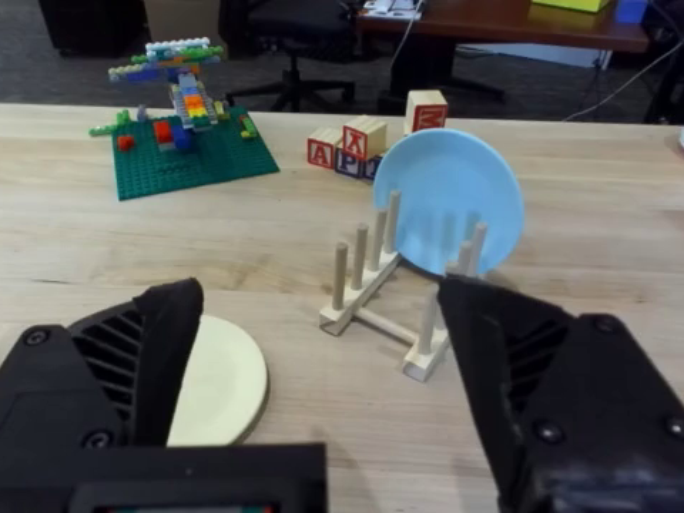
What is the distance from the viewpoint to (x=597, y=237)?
47.0 centimetres

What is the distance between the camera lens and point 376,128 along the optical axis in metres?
0.49

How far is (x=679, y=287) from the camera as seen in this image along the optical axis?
0.42 meters

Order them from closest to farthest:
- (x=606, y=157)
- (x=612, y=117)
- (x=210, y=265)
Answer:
1. (x=210, y=265)
2. (x=606, y=157)
3. (x=612, y=117)

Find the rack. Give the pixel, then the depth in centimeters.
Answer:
[403,298], 40.4 centimeters

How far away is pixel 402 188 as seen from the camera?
39.5 centimetres

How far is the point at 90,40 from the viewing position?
9.920 ft

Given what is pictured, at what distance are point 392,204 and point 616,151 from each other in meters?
0.34

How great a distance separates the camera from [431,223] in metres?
0.40

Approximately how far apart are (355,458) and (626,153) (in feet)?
1.57

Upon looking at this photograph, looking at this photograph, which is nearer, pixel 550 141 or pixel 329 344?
pixel 329 344

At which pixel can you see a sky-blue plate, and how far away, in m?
(446, 200), 0.382 m

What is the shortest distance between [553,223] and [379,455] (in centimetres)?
28.6

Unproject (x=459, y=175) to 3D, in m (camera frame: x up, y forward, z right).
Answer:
(0.056, 0.367, 0.082)

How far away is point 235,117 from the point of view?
61.8cm

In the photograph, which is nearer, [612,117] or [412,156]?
[412,156]

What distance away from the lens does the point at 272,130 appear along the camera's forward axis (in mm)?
608

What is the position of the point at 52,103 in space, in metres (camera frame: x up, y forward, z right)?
(0.802, 2.641, -1.516)

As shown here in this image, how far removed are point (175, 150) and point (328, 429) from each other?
14.55 inches
